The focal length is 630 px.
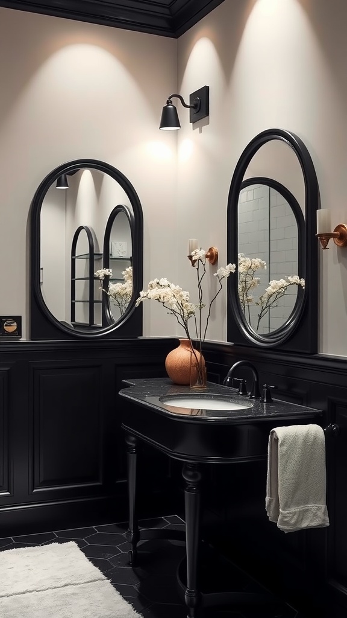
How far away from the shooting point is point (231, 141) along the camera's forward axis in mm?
3279

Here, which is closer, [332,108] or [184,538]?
[332,108]

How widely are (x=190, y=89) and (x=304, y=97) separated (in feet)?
4.03

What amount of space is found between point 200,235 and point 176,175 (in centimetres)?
53

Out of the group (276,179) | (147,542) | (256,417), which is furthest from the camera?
(147,542)

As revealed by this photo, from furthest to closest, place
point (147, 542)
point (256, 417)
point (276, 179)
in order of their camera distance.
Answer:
point (147, 542) > point (276, 179) > point (256, 417)

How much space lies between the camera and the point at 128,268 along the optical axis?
3766 millimetres

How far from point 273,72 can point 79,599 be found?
2491 mm

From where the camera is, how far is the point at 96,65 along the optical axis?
369cm

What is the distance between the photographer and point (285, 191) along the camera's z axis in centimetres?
276

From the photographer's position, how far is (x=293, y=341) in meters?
2.69

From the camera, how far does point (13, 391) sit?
11.4 ft

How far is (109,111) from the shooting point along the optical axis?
3.73 metres

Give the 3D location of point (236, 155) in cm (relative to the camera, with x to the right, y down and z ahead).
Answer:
(32, -78, 322)

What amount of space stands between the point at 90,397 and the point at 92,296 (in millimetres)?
588

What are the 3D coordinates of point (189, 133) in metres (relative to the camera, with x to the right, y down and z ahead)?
(0.10, -1.04, 3.76)

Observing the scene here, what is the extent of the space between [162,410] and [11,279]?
1.40 m

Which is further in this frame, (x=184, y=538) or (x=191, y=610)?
(x=184, y=538)

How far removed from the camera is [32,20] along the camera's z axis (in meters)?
3.53

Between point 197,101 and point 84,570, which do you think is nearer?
point 84,570

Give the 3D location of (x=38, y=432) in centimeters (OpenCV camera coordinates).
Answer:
(-75, 69, 353)

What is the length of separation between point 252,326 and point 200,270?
0.70 m

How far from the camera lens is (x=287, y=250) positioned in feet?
9.05
